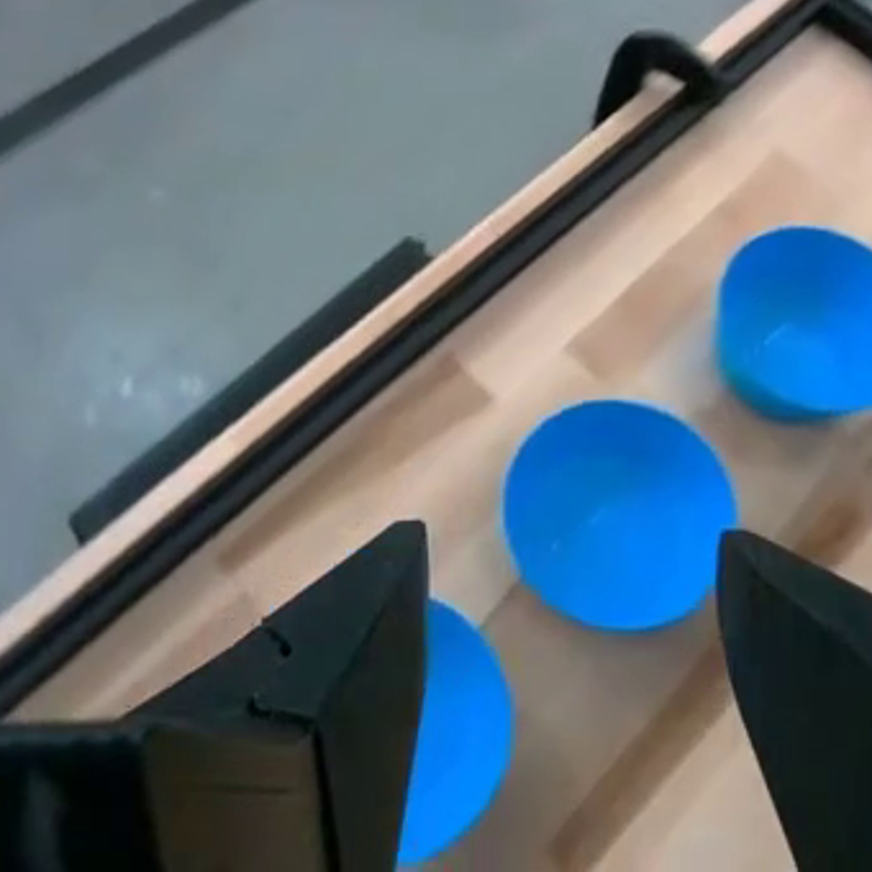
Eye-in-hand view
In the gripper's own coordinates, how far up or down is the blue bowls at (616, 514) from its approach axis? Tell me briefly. Go 15.5 centimeters down.
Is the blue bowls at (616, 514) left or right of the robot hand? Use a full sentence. From the hand's current position, the blue bowls at (616, 514) is to the right.
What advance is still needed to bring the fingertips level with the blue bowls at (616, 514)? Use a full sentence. Depth-wise, along the approach, the blue bowls at (616, 514) lies in front of the fingers by 32.6 centimeters.
